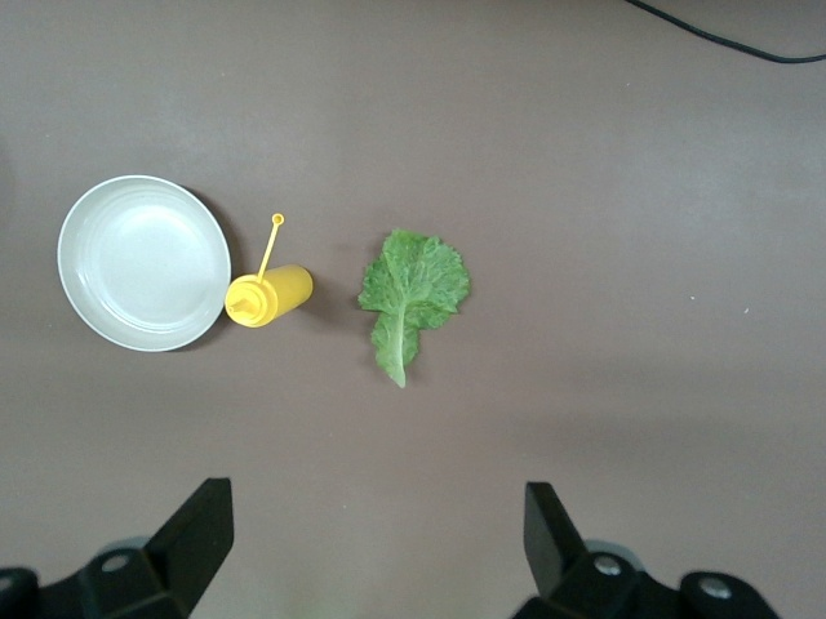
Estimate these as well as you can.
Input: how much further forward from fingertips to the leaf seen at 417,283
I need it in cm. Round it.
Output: 40 cm
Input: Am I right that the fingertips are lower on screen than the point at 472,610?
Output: no
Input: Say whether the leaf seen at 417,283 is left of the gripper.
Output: no
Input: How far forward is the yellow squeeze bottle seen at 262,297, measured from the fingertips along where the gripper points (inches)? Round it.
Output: 11 in
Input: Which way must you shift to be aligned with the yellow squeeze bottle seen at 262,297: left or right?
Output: left
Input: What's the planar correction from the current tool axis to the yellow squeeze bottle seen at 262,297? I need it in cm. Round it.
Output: 12 cm left / 4 cm up
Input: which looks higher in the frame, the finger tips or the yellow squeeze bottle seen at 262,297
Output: the yellow squeeze bottle seen at 262,297
